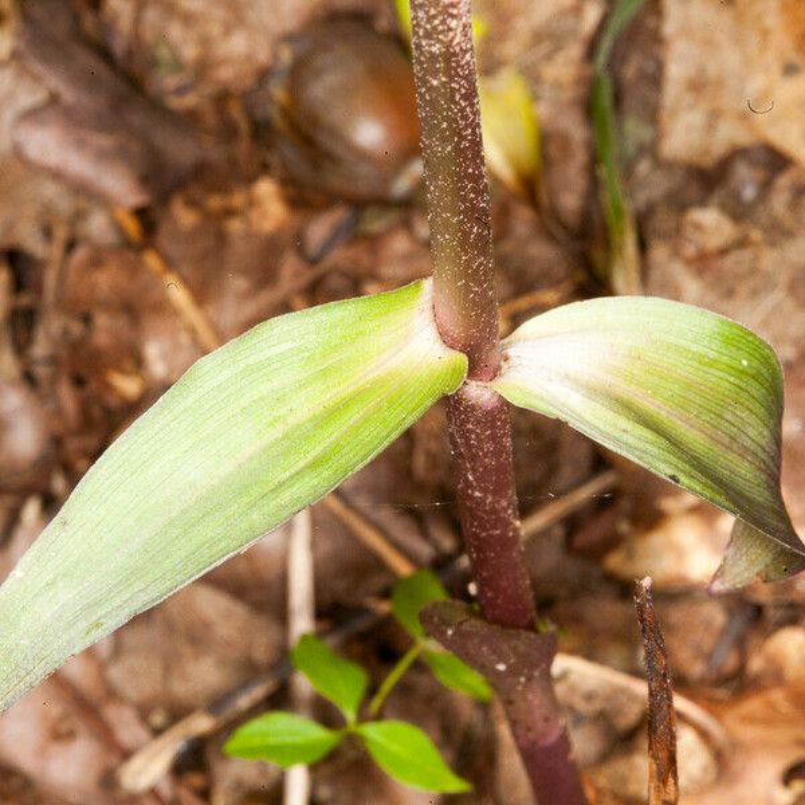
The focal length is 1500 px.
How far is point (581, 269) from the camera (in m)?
0.174
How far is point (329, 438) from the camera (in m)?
0.099
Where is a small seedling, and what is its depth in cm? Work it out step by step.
Position in the image: (350, 695)
Endpoints: (230, 754), (460, 660)
Size in the image = √((460 - 230)² + (754 - 660)²) = 248 px
Real size ≈ 2.2 cm
Distance from the camera = focal length × real size / size in the image = 1500 × 2.2 / 248 = 13.3 cm
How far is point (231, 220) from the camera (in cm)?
18.3
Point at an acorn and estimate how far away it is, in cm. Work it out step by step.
Position in the image: (345, 114)
Endpoints: (321, 23), (369, 203)
Size in the image = √((369 - 321)² + (203 - 23)²) = 186 px
Real size ≈ 2.2 cm
Distance from the camera = focal length × real size / size in the image = 1500 × 2.2 / 186 = 17.7 cm
